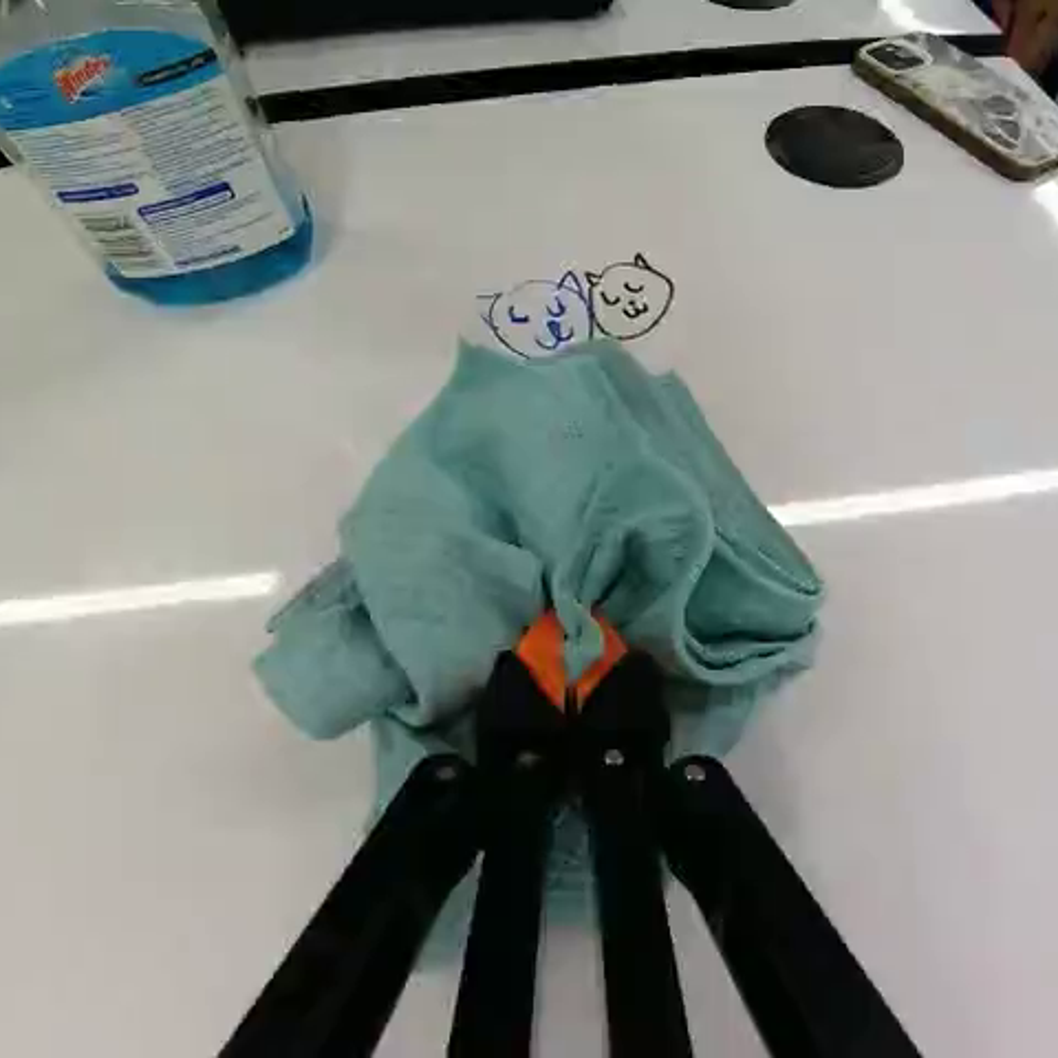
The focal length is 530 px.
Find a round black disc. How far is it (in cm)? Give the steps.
Location: (823, 144)
Edges: (768, 146), (900, 146)
Apparent span = 900 − 768 = 132 px
Physical span ≈ 8.9 cm
Depth = focal length × physical span / apparent span = 530 × 8.9 / 132 = 35.7 cm
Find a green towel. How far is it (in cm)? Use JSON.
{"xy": [569, 483], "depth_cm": 15.3}
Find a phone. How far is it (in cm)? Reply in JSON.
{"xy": [999, 120], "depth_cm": 34.3}
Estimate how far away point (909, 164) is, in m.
0.340
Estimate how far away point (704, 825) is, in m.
0.111
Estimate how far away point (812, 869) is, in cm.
18.3
